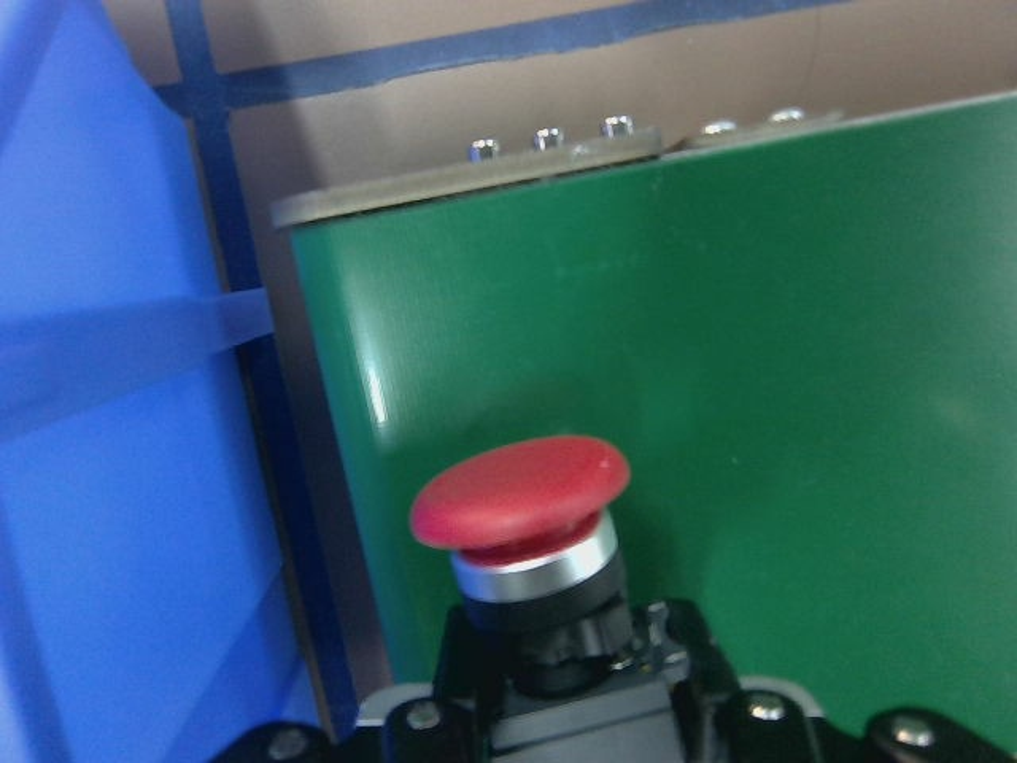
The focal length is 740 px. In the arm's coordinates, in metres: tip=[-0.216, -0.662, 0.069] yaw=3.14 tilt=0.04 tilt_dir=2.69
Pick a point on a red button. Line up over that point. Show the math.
Red button: at (517, 493)
Spot straight below the gripper: (566, 633)
Gap right in the picture ≈ -0.011 m
Gap up in the picture ≈ 0.042 m
Picture right, in the arm's axes = (cos(yaw), sin(yaw)) = (cos(3.14), sin(3.14)) = (-1.000, 0.002)
Picture up, in the arm's axes = (-sin(yaw), cos(yaw)) = (-0.002, -1.000)
Move = gap right * picture right + gap up * picture up = -0.011 * (-1.000, 0.002) + 0.042 * (-0.002, -1.000) = (0.011, -0.042) m
Goal = tip + move = (-0.216, -0.662) + (0.011, -0.042) = (-0.205, -0.704) m
Distance to move = sqrt(0.011^2 + (-0.042)^2) = 0.043 m
Lined up already (within 0.02 m)? 0.043 >= 0.02, so no
